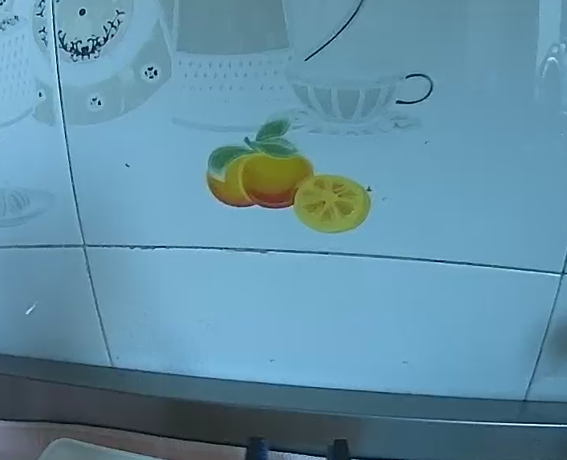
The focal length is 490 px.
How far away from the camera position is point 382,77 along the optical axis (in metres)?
0.26

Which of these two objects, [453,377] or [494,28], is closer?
[494,28]

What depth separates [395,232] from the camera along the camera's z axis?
11.67 inches

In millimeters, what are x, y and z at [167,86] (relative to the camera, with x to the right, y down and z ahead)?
(-69, -89, 284)

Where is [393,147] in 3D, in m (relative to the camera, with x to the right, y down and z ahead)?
(0.062, -0.049, 0.277)

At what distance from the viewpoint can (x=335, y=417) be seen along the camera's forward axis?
329 mm

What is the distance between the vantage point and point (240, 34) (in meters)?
0.27

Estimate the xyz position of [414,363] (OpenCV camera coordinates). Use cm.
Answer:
(9.2, 9.2, 32.9)

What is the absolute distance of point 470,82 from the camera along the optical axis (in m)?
0.26

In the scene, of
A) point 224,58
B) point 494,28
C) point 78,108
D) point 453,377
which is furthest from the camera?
point 453,377

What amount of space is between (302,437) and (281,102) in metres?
0.23

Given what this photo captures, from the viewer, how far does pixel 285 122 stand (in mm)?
282

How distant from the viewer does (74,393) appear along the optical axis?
1.189ft

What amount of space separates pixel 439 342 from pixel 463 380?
0.04 metres

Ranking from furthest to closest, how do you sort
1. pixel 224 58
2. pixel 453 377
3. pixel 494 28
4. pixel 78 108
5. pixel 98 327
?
1. pixel 98 327
2. pixel 453 377
3. pixel 78 108
4. pixel 224 58
5. pixel 494 28

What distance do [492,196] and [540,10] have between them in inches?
4.61

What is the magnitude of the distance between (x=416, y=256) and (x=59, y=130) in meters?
0.25

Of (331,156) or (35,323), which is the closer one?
(331,156)

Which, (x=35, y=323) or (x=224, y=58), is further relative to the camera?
(x=35, y=323)

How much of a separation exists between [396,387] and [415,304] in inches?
2.80

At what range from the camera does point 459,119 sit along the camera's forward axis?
264 millimetres

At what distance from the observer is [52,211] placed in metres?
0.33

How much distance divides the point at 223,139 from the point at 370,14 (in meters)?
0.11
